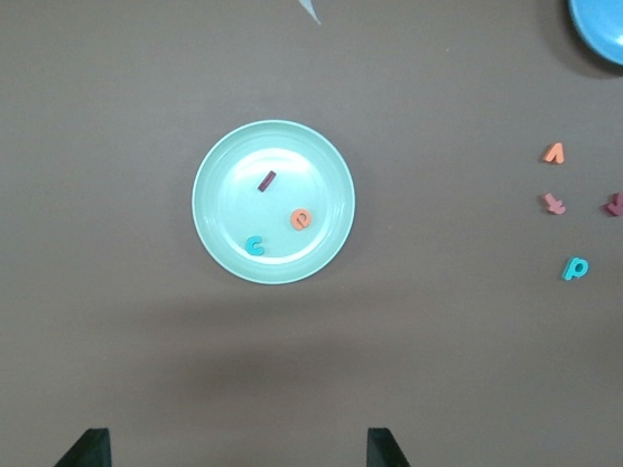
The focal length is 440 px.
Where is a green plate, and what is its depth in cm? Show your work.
Pixel: (238, 209)
Edges: (273, 120), (273, 283)
Apparent size = 283 - 120 = 163 px
Real size ≈ 19.7 cm
Distance = focal length * real size / apparent size = 440 * 19.7 / 163 = 53.2 cm
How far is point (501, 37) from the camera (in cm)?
52.3
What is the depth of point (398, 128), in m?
0.54
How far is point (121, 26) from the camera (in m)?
0.51
